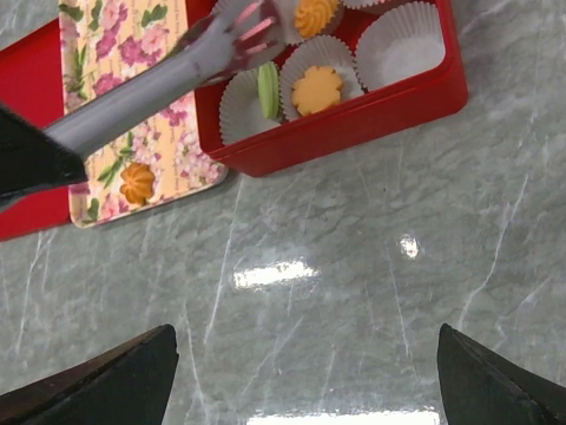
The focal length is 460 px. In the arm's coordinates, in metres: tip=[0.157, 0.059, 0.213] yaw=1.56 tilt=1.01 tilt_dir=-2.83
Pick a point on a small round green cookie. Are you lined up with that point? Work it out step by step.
Small round green cookie: at (270, 77)
Spot straight below the gripper: (448, 320)
Error right in the image ≈ -0.132 m
Error up in the image ≈ 0.196 m
Image right, in the arm's axes = (cos(yaw), sin(yaw)) = (cos(1.56), sin(1.56)) = (0.011, 1.000)
Image up, in the arm's axes = (-sin(yaw), cos(yaw)) = (-1.000, 0.011)
Move = error right × image right + error up × image up = -0.132 × (0.011, 1.000) + 0.196 × (-1.000, 0.011) = (-0.197, -0.130) m
Target = tip + move = (0.157, 0.059) + (-0.197, -0.130) = (-0.040, -0.071) m
Length of the move = √((-0.197)² + (-0.130)²) = 0.236 m
Lined up (within 0.02 m)? 0.236 ≥ 0.02, so no
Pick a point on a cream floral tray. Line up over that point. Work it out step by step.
Cream floral tray: at (155, 165)
Spot straight below the gripper: (448, 320)
Error right in the image ≈ -0.289 m
Error up in the image ≈ 0.152 m
Image right, in the arm's axes = (cos(yaw), sin(yaw)) = (cos(1.56), sin(1.56)) = (0.011, 1.000)
Image up, in the arm's axes = (-sin(yaw), cos(yaw)) = (-1.000, 0.011)
Move = error right × image right + error up × image up = -0.289 × (0.011, 1.000) + 0.152 × (-1.000, 0.011) = (-0.155, -0.287) m
Target = tip + move = (0.157, 0.059) + (-0.155, -0.287) = (0.002, -0.228) m
Length of the move = √((-0.155)² + (-0.287)²) = 0.326 m
Already lined up (within 0.02 m)? 0.326 ≥ 0.02, so no
